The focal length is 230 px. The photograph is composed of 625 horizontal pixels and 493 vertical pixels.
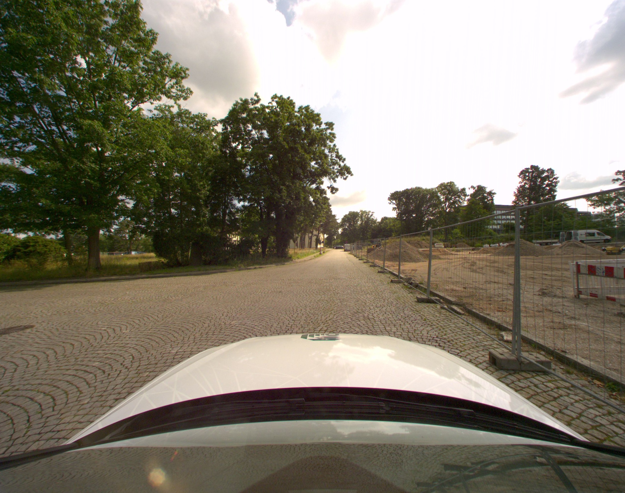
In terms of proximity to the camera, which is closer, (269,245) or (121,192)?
(121,192)

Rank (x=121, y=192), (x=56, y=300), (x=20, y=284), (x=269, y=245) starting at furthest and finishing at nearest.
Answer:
(x=269, y=245) > (x=121, y=192) > (x=20, y=284) > (x=56, y=300)

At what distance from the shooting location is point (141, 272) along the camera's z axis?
55.6 feet

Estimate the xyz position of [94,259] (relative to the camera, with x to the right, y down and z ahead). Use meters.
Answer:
(-16.09, 1.01, 16.92)

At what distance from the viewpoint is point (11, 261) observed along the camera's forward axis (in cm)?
2258

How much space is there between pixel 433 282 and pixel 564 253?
87.2 ft

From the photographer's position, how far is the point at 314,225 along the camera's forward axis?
28717 millimetres

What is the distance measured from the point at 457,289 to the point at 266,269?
1279 cm

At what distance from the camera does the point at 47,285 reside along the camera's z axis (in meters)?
13.7

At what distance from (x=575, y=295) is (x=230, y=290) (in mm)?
10917

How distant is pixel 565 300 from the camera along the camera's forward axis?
649 centimetres

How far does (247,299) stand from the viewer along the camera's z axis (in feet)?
24.0

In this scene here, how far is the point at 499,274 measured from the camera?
12.7 meters

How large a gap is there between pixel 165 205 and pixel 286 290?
58.4 ft

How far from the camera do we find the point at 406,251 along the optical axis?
24935 millimetres

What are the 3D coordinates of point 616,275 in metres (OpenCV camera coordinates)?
(7.33, 0.74, 5.72)

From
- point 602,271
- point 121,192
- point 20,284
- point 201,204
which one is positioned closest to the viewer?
point 602,271

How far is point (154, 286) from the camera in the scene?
11.1 meters

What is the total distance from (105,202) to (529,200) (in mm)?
88775

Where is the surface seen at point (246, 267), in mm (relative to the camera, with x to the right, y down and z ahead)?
(-6132, 1919, 20295)

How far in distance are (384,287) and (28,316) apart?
1065cm

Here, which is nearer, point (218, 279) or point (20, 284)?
point (218, 279)

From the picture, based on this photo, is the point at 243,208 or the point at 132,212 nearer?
the point at 132,212
